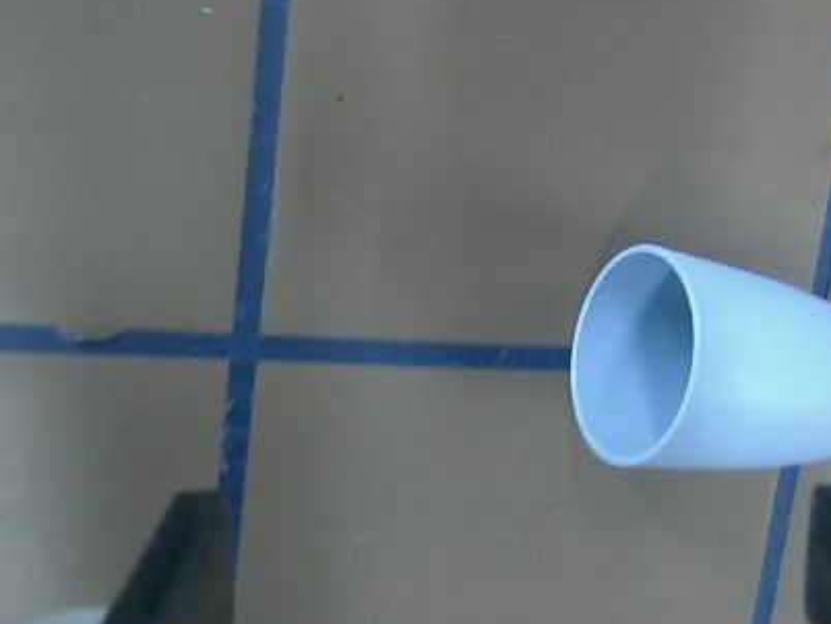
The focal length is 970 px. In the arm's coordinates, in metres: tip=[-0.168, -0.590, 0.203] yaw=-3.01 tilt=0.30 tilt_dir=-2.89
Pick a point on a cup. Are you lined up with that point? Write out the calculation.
Cup: at (708, 364)
Spot straight below the gripper: (327, 294)
Gap right in the image ≈ 0.114 m
Gap up in the image ≈ -0.017 m
Image right, in the arm's axes = (cos(yaw), sin(yaw)) = (cos(-3.01), sin(-3.01)) = (-0.991, -0.131)
Image up, in the arm's axes = (-sin(yaw), cos(yaw)) = (0.131, -0.991)
Move = gap right × image right + gap up × image up = 0.114 × (-0.991, -0.131) + (-0.017) × (0.131, -0.991) = (-0.115, 0.002) m
Goal = tip + move = (-0.168, -0.590) + (-0.115, 0.002) = (-0.283, -0.588) m
Length of the move = √((-0.115)² + 0.002²) = 0.115 m
Lined up (within 0.02 m)? 0.115 ≥ 0.02, so no
